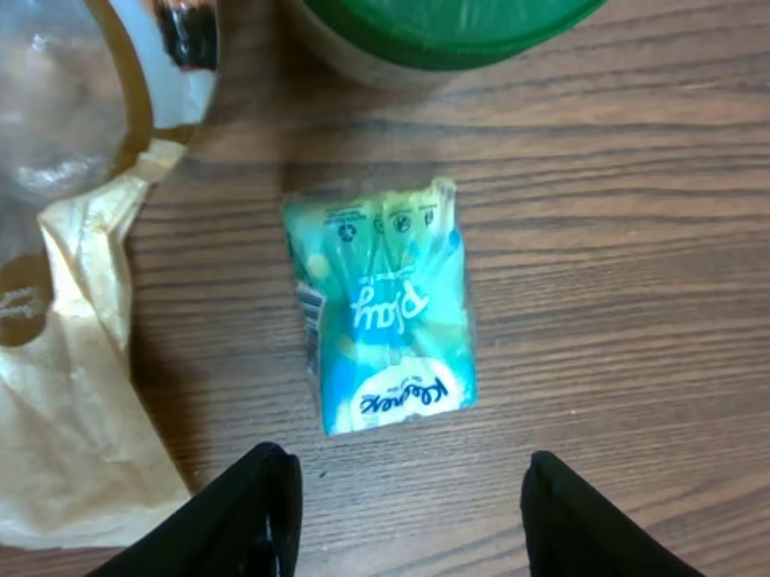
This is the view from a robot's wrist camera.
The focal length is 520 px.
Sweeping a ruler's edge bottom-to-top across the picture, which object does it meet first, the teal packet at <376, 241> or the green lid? the teal packet
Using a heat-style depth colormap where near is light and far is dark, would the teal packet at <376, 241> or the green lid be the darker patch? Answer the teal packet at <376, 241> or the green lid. the teal packet
